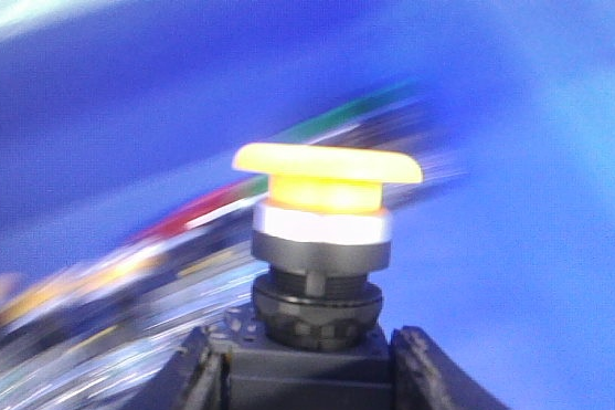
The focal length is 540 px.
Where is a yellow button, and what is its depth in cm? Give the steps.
Pixel: (325, 179)
Opposite edges: (324, 211), (329, 147)
Size in pixels = √((329 - 324)² + (211 - 147)²) = 64 px
Physical size ≈ 1.1 cm
Distance = focal length × physical size / size in pixels = 540 × 1.1 / 64 = 9.3 cm
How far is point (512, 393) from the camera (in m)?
0.324
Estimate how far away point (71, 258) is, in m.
0.371
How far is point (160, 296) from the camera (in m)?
0.332
